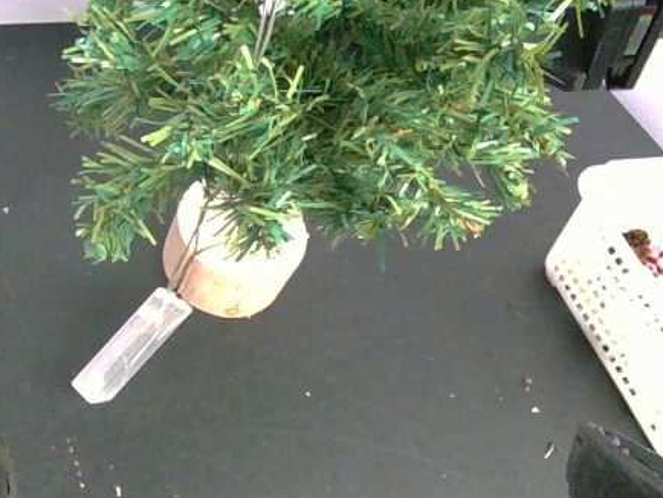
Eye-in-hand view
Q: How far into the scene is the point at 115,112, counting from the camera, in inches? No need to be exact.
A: I'd estimate 12 inches.
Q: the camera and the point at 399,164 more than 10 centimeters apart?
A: Yes.
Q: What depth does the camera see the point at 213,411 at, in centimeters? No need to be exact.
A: The point at 213,411 sits about 38 centimeters away.
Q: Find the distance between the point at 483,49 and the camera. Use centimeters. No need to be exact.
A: It's about 19 centimeters away.
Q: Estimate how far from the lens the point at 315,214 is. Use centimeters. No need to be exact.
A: It's about 24 centimeters away.
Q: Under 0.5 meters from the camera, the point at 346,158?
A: Yes.
